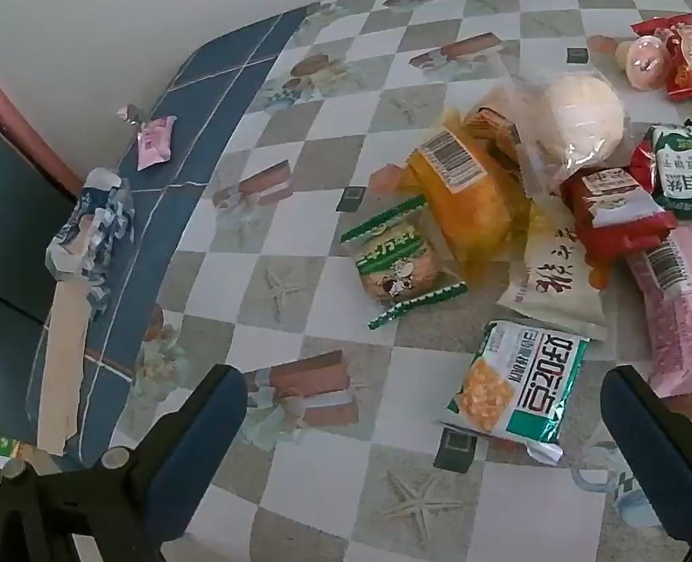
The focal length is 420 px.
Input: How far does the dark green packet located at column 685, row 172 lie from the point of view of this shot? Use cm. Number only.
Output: 18.5
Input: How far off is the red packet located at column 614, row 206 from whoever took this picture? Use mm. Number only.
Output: 170
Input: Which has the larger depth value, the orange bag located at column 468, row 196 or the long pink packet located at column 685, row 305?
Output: orange bag
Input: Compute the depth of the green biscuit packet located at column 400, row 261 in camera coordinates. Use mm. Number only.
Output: 255
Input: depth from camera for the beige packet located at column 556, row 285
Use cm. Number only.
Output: 20.3
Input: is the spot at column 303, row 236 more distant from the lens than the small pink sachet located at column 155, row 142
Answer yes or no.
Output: no
